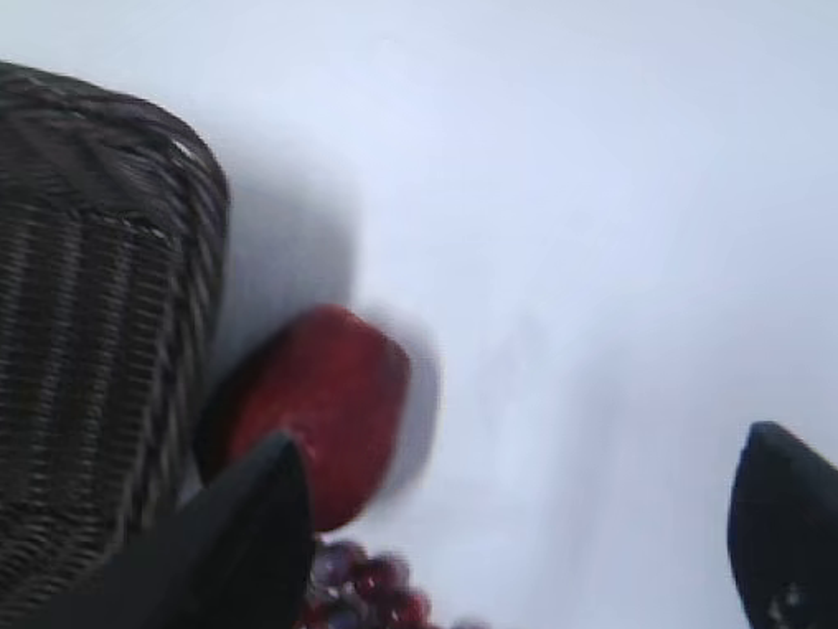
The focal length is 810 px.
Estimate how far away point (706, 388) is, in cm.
34.8
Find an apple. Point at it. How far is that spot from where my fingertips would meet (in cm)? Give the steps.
Where the fingertips would meet: at (522, 496), depth: about 12.1 cm
Apple: at (320, 406), depth: about 28.1 cm
Forward = object depth - fingertip depth = 28.1 - 12.1 = 16.0 cm
Right of the fingertips: about -7.1 cm
Down from the fingertips: about 0.2 cm
Straight-line distance = sqrt(forward^2 + right^2 + down^2) = sqrt(16.0^2 + (-7.1)^2 + 0.2^2) = 17.5 cm
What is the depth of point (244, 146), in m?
0.341
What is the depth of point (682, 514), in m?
0.350
